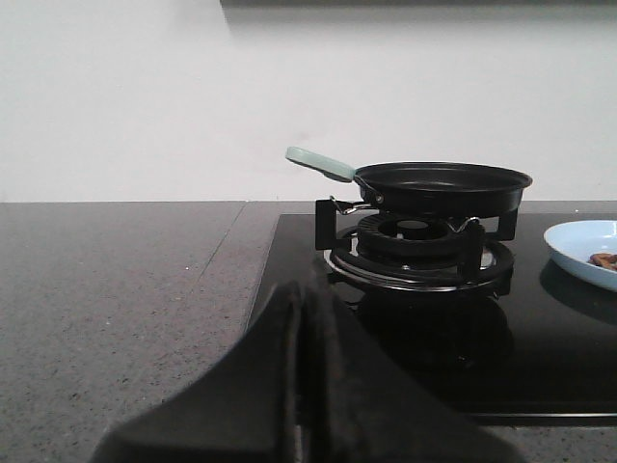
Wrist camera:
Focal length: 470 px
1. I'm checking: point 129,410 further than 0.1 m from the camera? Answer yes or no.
yes
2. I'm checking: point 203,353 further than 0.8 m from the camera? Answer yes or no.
no
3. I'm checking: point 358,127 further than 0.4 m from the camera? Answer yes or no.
yes
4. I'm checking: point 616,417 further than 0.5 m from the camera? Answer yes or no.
no
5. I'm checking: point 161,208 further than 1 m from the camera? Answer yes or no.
no
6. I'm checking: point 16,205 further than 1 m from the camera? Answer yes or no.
no
